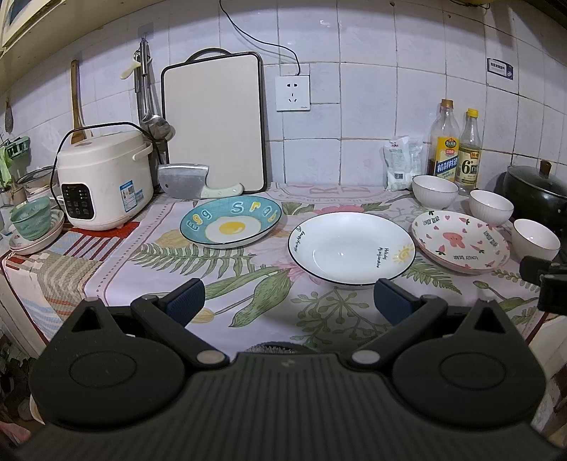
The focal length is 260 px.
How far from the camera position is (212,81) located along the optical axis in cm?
58.4

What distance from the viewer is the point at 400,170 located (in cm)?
63.7

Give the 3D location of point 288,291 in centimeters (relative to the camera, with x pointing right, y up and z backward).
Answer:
(0.2, -9.8, -36.4)

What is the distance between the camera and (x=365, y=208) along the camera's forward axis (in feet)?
1.921

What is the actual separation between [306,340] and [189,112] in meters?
0.599

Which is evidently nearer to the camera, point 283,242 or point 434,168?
point 283,242

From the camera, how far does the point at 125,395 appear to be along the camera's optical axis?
41 millimetres

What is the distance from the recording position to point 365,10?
49.0 cm

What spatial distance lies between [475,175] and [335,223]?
19.06 inches

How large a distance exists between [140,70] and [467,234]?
87.8 cm

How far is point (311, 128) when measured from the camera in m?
0.656

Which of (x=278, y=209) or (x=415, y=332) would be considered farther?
(x=278, y=209)

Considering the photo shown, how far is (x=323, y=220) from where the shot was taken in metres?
0.479

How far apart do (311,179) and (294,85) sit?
0.257 metres

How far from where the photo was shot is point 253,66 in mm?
567

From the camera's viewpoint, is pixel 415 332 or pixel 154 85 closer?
pixel 415 332

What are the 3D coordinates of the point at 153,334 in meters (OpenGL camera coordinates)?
(-0.043, -0.036, -0.073)

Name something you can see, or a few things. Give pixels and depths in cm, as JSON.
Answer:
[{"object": "white deep plate", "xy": [351, 248], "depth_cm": 43.6}, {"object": "white tiled wall", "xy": [372, 106], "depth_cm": 61.5}, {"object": "floral tablecloth", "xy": [248, 284], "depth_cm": 37.9}, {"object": "pink bear plate", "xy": [461, 241], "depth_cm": 42.3}, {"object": "cleaver", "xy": [191, 186], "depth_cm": 66.7}, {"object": "white rice cooker", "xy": [105, 177], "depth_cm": 47.2}]
